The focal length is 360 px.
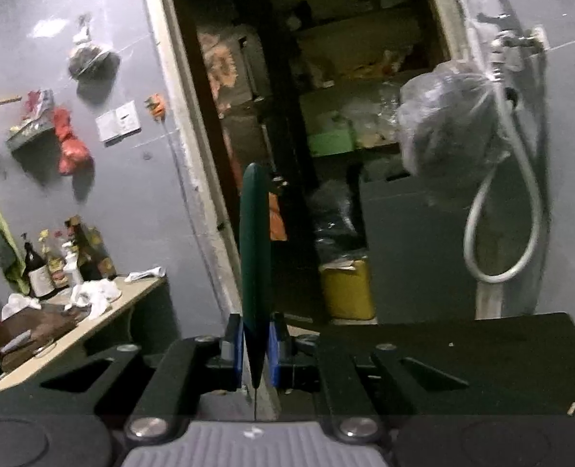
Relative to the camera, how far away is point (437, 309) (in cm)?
121.1

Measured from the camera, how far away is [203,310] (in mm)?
1116

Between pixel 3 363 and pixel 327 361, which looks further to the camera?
pixel 3 363

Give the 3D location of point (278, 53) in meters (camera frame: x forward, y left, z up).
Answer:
(1.789, 0.033, 0.982)

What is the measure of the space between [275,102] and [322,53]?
23.16 inches

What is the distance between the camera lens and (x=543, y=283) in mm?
655

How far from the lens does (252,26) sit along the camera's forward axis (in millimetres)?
1526

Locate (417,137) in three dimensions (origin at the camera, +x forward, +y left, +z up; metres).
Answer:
(0.570, -0.223, 0.163)

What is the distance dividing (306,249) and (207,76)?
1.054m

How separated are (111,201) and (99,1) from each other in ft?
2.263

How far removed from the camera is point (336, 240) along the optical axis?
1.853 metres

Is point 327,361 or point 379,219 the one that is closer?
point 327,361

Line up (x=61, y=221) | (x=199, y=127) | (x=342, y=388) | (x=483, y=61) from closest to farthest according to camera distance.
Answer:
(x=342, y=388), (x=483, y=61), (x=199, y=127), (x=61, y=221)

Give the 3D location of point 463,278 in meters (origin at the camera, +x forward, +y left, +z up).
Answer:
(1.125, -0.609, -0.151)

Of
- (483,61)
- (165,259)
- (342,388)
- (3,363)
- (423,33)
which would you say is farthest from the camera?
(423,33)

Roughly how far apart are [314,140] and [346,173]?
0.865 ft

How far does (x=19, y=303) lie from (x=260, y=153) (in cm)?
128.5

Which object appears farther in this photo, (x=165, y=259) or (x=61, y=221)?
(x=61, y=221)

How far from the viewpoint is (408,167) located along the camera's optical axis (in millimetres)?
655

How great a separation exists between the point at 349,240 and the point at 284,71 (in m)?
0.993

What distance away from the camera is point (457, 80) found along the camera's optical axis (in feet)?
1.725

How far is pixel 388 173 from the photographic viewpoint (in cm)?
123.0

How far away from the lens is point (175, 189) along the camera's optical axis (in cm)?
99.9
